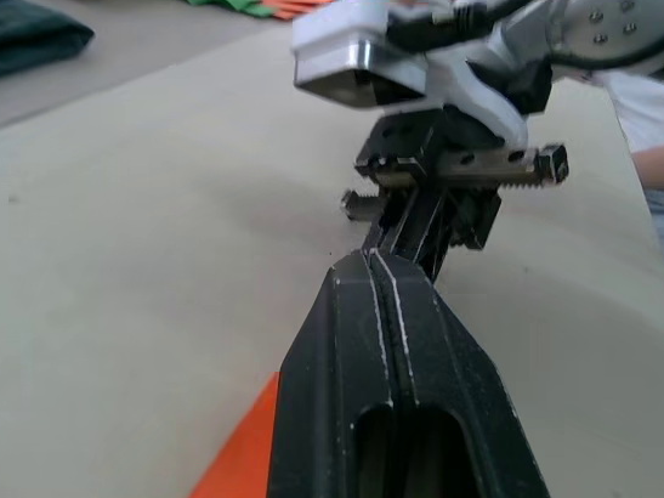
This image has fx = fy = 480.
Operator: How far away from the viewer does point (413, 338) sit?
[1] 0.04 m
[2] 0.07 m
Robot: 2
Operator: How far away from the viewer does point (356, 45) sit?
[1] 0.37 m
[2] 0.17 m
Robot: 2
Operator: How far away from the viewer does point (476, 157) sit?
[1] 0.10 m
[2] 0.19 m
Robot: 2
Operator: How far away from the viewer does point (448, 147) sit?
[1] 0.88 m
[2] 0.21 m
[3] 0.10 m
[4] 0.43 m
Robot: 2
